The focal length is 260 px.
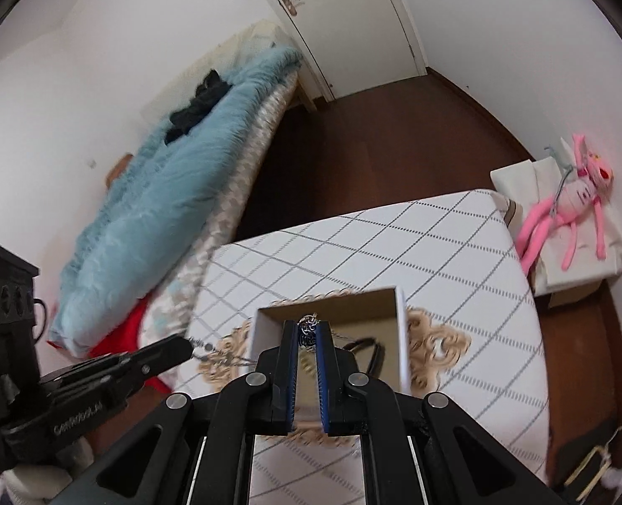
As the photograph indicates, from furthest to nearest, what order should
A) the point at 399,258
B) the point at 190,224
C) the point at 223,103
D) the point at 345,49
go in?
the point at 345,49 → the point at 223,103 → the point at 190,224 → the point at 399,258

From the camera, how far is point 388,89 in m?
1.716

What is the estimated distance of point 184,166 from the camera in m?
0.618

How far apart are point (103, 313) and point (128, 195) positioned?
3.436 ft

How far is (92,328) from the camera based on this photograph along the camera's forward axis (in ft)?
1.372

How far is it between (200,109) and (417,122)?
126.4 cm

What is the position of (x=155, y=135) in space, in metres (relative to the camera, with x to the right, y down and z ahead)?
(-1.185, -0.913, 1.582)

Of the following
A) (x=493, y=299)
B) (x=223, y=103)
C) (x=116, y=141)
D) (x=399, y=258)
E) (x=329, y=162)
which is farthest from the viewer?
(x=116, y=141)

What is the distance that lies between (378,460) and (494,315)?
0.289 m

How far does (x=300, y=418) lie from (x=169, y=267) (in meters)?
0.448

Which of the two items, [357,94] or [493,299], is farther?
[357,94]

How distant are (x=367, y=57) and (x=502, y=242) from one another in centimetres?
205.2

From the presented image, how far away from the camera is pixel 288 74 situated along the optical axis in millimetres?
1377

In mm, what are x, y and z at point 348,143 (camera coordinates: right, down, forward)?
(223, -651, 1437)

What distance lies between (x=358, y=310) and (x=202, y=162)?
0.584 metres

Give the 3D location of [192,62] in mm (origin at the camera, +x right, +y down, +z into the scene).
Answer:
(-981, -1622, 1569)

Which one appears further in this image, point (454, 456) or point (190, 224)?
point (190, 224)

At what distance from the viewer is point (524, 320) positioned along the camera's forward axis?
0.726ft

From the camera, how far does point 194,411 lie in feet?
0.204

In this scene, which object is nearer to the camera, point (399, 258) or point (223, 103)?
point (399, 258)

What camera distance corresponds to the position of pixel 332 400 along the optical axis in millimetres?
71

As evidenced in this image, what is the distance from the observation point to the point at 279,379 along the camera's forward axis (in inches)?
3.12

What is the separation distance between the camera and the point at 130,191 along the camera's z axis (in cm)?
120.2
